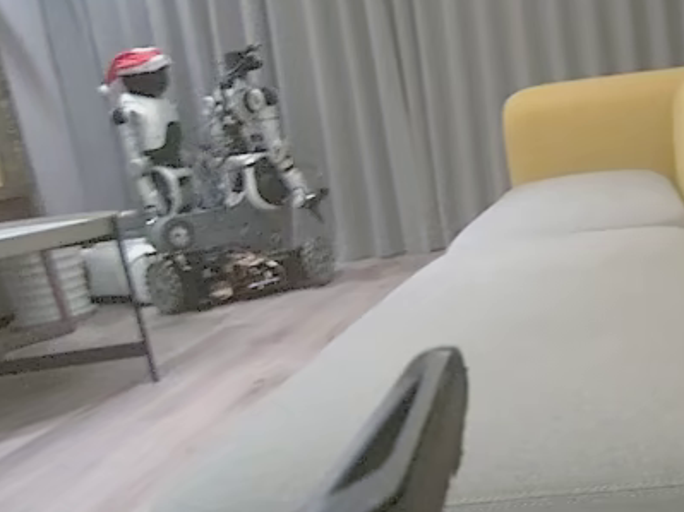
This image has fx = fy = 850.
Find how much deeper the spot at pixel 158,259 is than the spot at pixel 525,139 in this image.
Approx. 0.61 m

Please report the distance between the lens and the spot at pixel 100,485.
Approx. 1.82 m

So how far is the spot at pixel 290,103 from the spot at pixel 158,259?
Approx. 0.95 m

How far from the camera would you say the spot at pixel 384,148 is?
Approx. 3.96 m

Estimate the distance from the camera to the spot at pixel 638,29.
Approx. 3.51 m

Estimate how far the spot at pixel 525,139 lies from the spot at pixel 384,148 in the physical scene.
Approx. 1.08 m

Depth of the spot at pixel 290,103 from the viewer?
Approx. 4.05 m

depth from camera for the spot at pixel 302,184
Approx. 3.66 m

